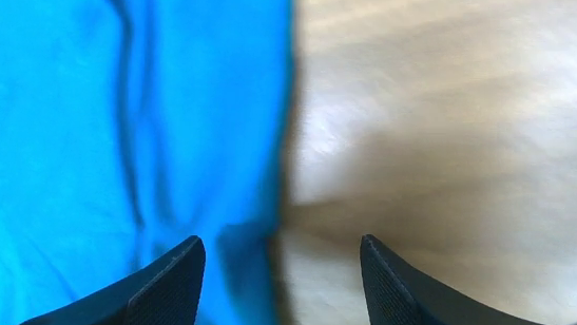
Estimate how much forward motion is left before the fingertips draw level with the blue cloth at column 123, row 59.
approximately 67 millimeters
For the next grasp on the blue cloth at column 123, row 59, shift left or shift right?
left
